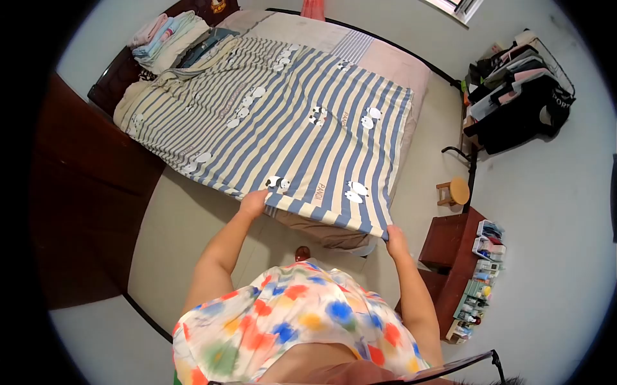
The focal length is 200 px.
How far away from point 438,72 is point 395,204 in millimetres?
1835

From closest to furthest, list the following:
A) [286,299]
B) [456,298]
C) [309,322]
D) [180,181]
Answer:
[309,322] < [286,299] < [456,298] < [180,181]

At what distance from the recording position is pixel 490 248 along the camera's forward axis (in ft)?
3.190

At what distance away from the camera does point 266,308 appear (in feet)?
0.798

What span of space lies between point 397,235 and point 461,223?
2.907ft

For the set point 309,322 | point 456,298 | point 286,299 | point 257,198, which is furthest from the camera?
point 456,298

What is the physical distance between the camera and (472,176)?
1.598 metres

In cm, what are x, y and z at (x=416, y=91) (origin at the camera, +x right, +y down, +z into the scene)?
(71.2, -85.5, 127.9)

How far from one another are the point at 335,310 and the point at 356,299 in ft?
0.184

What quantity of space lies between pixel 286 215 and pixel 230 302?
822 millimetres

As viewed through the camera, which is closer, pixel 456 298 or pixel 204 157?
pixel 204 157

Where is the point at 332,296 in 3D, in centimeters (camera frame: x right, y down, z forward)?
(1.0, 17.0, 31.2)

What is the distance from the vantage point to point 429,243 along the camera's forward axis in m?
1.411

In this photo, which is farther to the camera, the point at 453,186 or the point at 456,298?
the point at 453,186

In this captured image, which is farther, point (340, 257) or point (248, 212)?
point (340, 257)

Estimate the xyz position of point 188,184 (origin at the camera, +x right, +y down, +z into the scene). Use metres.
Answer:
(-0.973, -0.103, 1.144)

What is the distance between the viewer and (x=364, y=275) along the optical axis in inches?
55.64

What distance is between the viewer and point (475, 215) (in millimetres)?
1077

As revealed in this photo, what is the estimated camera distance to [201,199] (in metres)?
1.190

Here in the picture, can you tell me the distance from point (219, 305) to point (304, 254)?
1.154m

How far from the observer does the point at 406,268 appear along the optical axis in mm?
493

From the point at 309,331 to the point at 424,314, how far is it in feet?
1.043

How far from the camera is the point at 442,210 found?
1.530m
